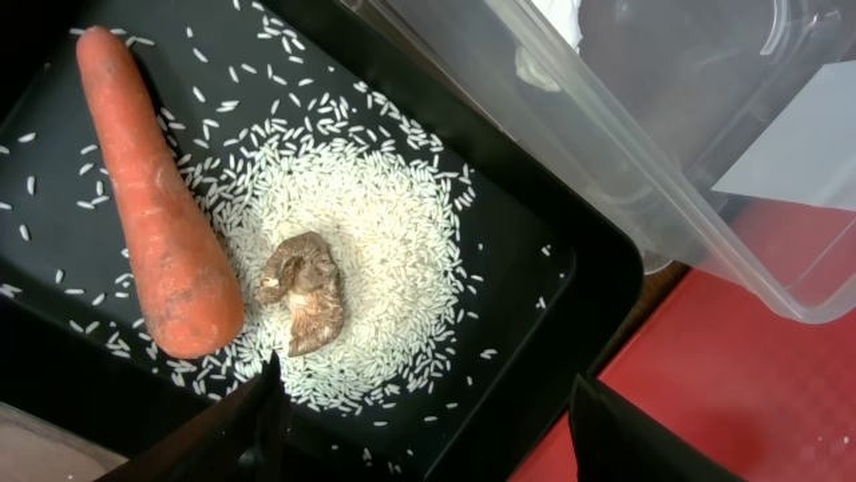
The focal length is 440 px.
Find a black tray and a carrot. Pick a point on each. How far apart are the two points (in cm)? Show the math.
Black tray: at (94, 392), depth ≈ 17.3 cm
Carrot: at (189, 288), depth ≈ 16.0 cm
Difference in the image plane ≈ 6.4 cm
Depth difference = 17.3 - 16.0 = 1.3 cm
Straight-line distance = √(difference in the image plane² + depth difference²) = √(6.4² + 1.3²) = 6.5 cm
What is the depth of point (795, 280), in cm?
14.6
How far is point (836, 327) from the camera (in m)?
0.273
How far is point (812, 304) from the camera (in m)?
0.136
